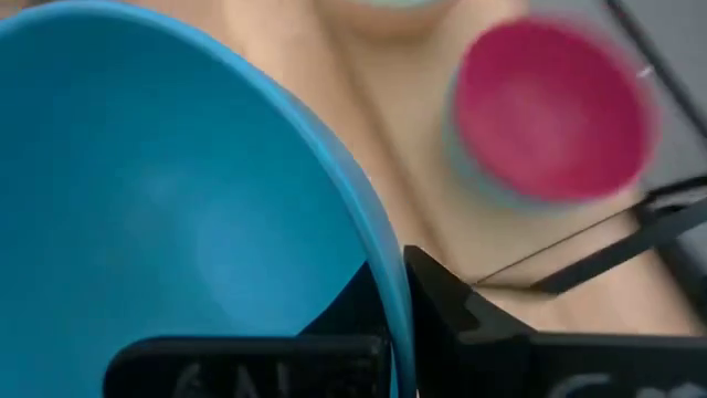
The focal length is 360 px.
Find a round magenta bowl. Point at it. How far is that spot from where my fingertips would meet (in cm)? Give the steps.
Where the fingertips would meet: pixel (389, 262), depth ~ 10.9 cm
Round magenta bowl: pixel (554, 136), depth ~ 29.7 cm
Ahead = object depth - fingertip depth = 29.7 - 10.9 = 18.8 cm
Right of the fingertips ~ 15.6 cm
Down from the fingertips ~ -7.3 cm
Total distance = sqrt(ahead**2 + right**2 + down**2) = sqrt(18.8**2 + 15.6**2 + (-7.3)**2) = 25.5 cm
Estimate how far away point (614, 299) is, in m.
0.36
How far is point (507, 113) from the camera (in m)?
0.30
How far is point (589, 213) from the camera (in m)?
0.34
